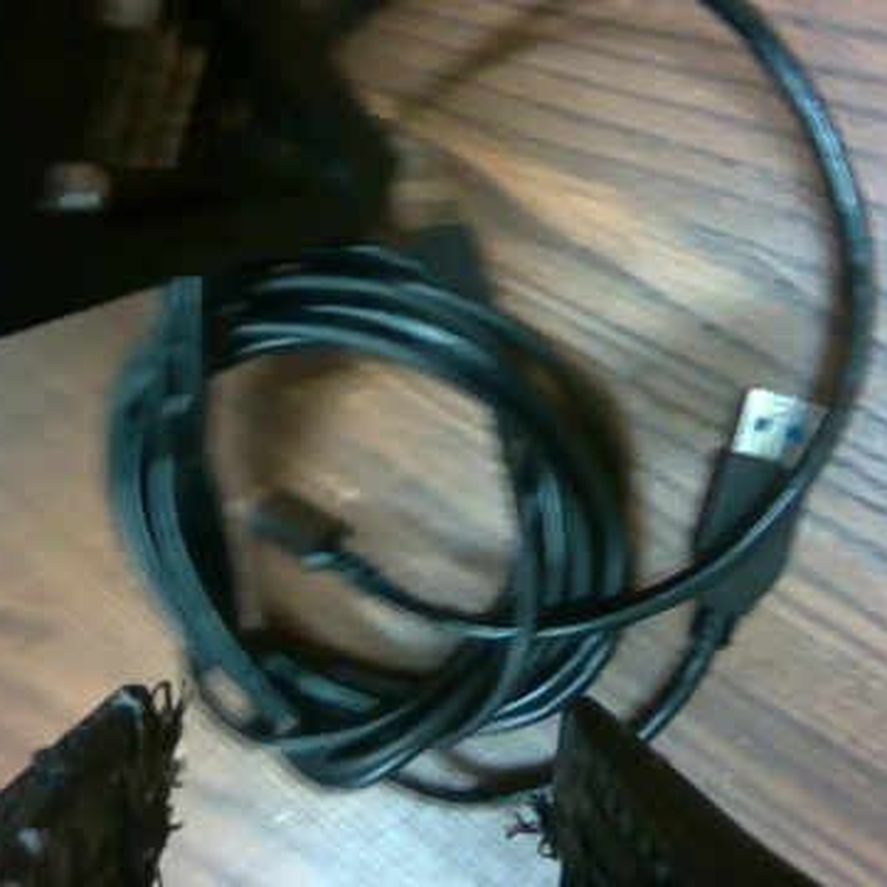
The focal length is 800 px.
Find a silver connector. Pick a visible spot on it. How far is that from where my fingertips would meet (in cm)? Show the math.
Where the fingertips would meet: at (371, 733), depth ≈ 9.5 cm
Silver connector: at (777, 422), depth ≈ 15.1 cm
Ahead = object depth − fingertip depth = 15.1 − 9.5 = 5.6 cm
Right of the fingertips ≈ 7.7 cm
Down from the fingertips ≈ -3.8 cm
Distance = √(ahead² + right² + down²) = √(5.6² + 7.7² + (-3.8)²) = 10.3 cm
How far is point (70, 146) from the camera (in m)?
0.09
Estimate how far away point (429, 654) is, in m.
0.18
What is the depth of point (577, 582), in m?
0.16
